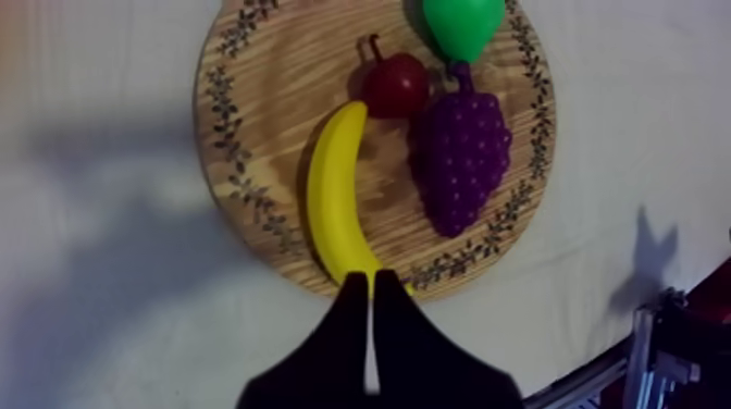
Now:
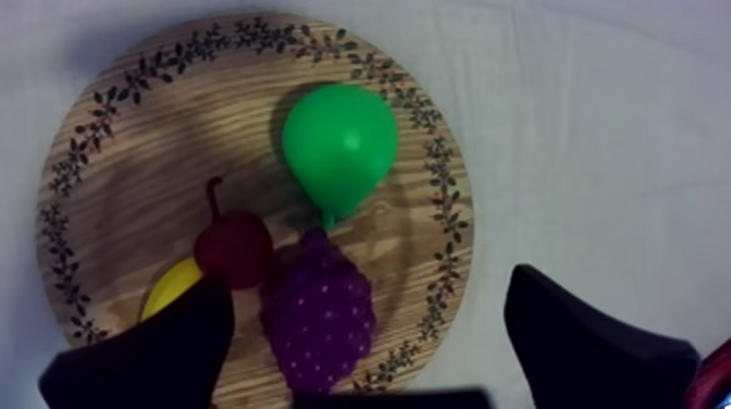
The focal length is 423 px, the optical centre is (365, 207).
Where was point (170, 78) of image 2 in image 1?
out of view
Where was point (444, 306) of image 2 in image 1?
[544, 148]
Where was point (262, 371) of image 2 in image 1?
[412, 218]
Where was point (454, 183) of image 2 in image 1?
[533, 49]
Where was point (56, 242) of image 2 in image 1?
[219, 100]
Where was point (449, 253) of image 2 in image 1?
[541, 104]
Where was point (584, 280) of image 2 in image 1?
[634, 143]
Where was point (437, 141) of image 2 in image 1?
[517, 19]
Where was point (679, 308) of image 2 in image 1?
[710, 186]
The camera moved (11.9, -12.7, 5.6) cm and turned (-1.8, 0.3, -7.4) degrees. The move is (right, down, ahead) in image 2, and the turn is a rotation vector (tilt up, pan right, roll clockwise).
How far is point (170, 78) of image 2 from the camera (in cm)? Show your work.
Same point in image 1: out of view, so can't triangulate
Estimated depth ≈ 24.6 cm
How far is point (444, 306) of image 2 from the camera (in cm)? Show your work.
Same point in image 1: (544, 148)
Lens distortion: too large to triangulate
Estimated depth ≈ 33.2 cm
